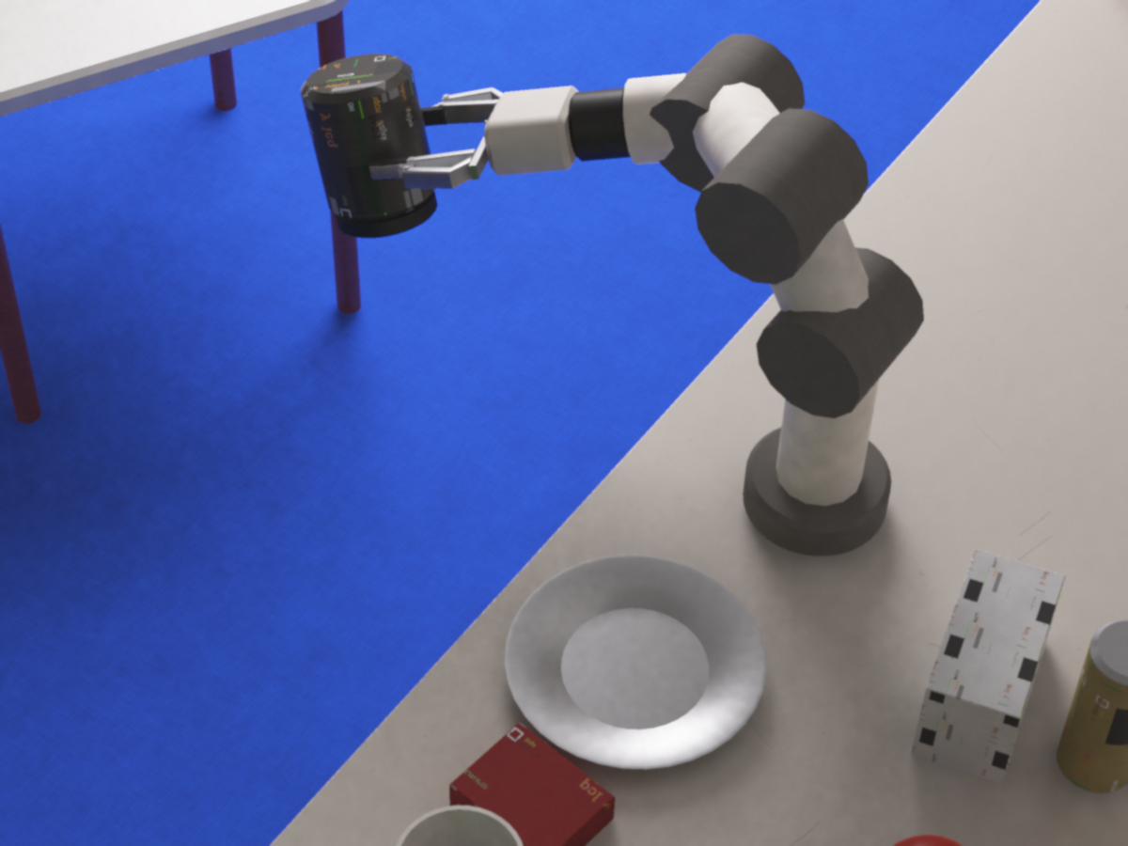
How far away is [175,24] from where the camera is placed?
2.382m

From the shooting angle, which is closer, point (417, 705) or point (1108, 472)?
point (417, 705)

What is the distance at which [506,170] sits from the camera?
1800 mm

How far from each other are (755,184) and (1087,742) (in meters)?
0.431

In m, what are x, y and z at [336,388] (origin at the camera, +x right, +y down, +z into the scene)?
(-0.252, -0.038, 2.689)

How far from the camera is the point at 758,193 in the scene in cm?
156.9

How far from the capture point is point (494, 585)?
251.6 centimetres

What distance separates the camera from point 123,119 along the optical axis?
2970 mm

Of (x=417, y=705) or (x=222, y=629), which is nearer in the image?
(x=417, y=705)

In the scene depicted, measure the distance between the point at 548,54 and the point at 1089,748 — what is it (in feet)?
5.383

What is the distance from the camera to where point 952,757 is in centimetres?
165.6

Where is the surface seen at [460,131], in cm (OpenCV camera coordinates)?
(-12.7, -35.6, 296.9)

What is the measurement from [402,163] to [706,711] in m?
0.461

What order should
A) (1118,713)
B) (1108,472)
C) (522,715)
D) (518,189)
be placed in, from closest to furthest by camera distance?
1. (1118,713)
2. (522,715)
3. (1108,472)
4. (518,189)

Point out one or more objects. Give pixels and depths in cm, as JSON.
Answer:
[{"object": "plate", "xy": [635, 662], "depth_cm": 171.4}]

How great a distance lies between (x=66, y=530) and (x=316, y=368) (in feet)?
1.115

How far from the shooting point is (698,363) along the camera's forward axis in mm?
2725

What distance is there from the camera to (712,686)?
169.9cm
